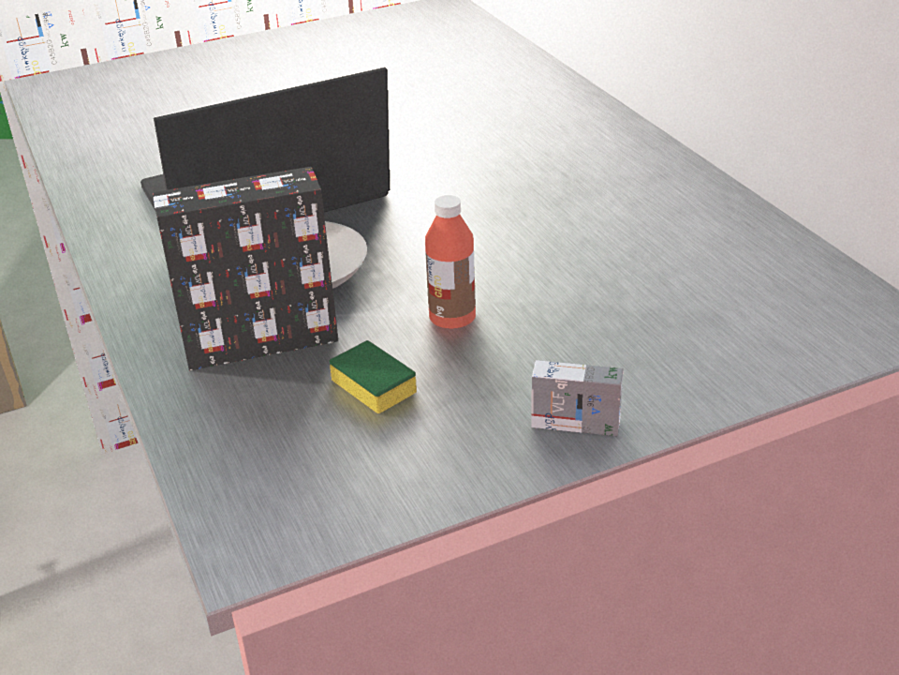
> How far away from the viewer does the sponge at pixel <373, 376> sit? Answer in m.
1.25
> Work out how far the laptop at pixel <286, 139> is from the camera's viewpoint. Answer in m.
1.51
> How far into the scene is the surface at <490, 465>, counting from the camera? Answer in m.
1.17
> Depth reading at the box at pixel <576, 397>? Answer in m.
1.18
